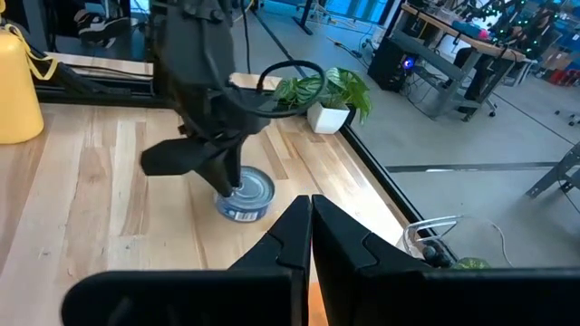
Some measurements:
**Question:** Tell me how far into the scene pixel [573, 202] sits, measured from the camera. (in metres) Reply in plain English.
**Answer:** It's roughly 2.62 metres from the lens.

**Question:** Tell me how far into the scene pixel [565, 124] sits, measured from the camera. (in metres) Reply in plain English.
**Answer:** It's roughly 4.23 metres from the lens.

**Question:** Tell me how far into the scene pixel [52, 119] sits, measured from the camera. (in metres) Reply in plain English.
**Answer:** It's roughly 0.46 metres from the lens.

**Question:** Tell me how far into the scene pixel [151, 229] sits, measured from the camera. (in metres) Reply in plain English.
**Answer:** It's roughly 0.36 metres from the lens.

